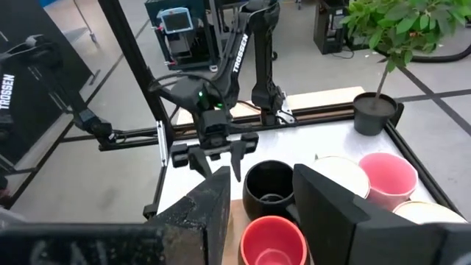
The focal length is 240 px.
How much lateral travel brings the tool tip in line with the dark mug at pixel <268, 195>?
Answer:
Approximately 2.0 inches right.
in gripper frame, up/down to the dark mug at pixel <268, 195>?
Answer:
Offset is 8.6 inches down.
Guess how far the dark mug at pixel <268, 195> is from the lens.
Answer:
About 18.1 inches from the camera.
